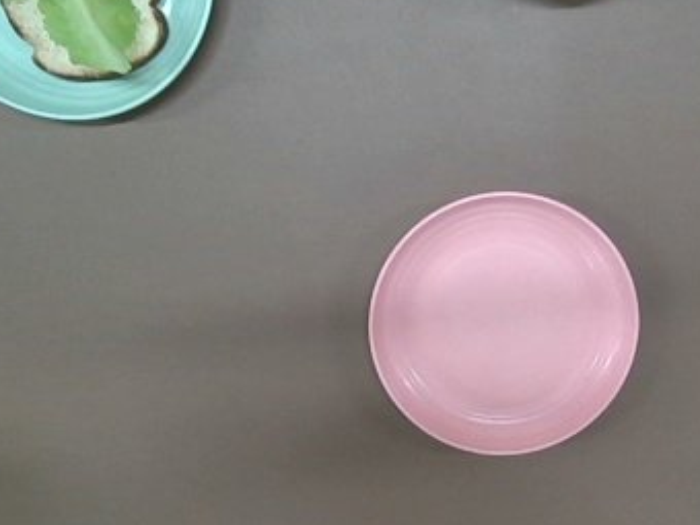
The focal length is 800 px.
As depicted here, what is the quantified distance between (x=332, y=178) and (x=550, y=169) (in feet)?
0.52

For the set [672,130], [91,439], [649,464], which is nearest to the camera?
[672,130]

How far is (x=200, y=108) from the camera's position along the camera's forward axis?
59.3 cm

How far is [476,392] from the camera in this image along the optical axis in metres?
0.60

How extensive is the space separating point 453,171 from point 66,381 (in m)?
0.33

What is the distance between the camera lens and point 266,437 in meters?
0.63

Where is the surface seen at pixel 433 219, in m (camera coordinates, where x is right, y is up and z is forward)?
(0.060, 0.030, 0.571)

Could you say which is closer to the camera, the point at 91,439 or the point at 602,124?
the point at 602,124

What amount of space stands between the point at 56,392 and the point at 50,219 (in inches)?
5.17

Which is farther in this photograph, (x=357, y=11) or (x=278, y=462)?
(x=278, y=462)

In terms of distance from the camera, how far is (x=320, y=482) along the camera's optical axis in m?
0.63

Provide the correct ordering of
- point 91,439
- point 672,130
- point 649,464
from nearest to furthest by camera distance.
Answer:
point 672,130
point 649,464
point 91,439

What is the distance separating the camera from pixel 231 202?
60.1 centimetres

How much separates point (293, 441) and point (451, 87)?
0.963 feet

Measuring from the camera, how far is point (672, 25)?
0.55 metres

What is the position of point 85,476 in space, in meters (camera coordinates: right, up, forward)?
(-0.204, -0.168, 0.646)

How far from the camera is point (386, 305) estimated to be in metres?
0.59

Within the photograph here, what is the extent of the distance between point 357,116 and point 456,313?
0.528 ft

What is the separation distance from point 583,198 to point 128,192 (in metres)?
0.33

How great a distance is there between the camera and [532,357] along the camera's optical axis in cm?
59.4

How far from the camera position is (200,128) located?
595mm

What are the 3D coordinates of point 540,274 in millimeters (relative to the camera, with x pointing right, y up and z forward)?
(142, -9, 583)

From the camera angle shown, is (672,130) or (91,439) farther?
(91,439)
